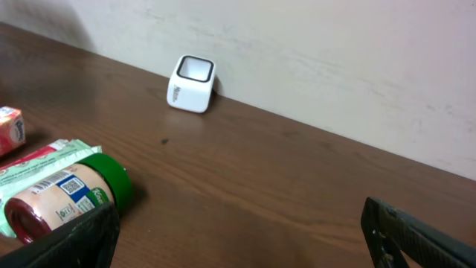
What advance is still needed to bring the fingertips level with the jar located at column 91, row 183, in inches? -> 4.3
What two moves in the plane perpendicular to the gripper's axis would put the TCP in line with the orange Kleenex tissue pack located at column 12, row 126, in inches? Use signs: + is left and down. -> +10.7, +1.6
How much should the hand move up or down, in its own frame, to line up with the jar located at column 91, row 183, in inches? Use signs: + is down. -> +2.5
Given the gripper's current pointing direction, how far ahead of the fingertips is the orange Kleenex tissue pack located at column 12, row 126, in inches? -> 7.6
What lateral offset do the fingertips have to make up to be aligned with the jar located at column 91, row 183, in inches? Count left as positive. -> +5.3
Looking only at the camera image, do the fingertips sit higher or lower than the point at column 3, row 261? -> higher
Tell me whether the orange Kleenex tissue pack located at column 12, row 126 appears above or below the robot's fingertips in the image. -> above
